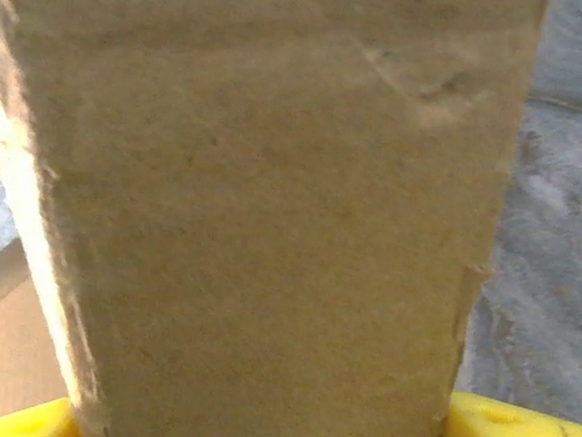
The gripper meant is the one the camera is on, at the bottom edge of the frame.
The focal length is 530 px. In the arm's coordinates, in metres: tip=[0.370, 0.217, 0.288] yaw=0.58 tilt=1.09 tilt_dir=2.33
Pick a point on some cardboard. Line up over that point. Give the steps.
Cardboard: pixel (250, 95)
Going straight down, the gripper lands at: (263, 419)
Gap right in the picture ≈ 0.018 m, ignoring height (the point only appears left of the landing spot because of the viewpoint)
Gap up in the picture ≈ 0.018 m
Picture right, in the arm's axes = (cos(yaw), sin(yaw)) = (cos(0.58), sin(0.58)) = (0.836, 0.548)
Picture up, in the arm's axes = (-sin(yaw), cos(yaw)) = (-0.548, 0.836)
Move = gap right × picture right + gap up × picture up = 0.018 × (0.836, 0.548) + 0.018 × (-0.548, 0.836) = (0.005, 0.025) m
New position = tip + move = (0.370, 0.217) + (0.005, 0.025) = (0.375, 0.242) m
Length of the move = √(0.005² + 0.025²) = 0.025 m
Lined up to begin with (within 0.02 m)? 0.025 ≥ 0.02, so no
